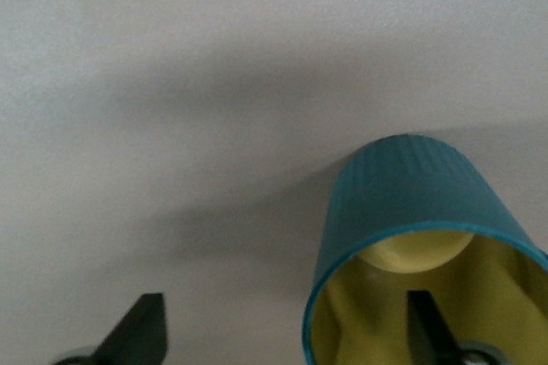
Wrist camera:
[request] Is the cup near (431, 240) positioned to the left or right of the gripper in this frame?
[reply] Right
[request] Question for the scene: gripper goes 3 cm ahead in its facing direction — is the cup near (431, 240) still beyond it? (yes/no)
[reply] Yes
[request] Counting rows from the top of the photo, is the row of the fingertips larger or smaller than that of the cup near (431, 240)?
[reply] Larger
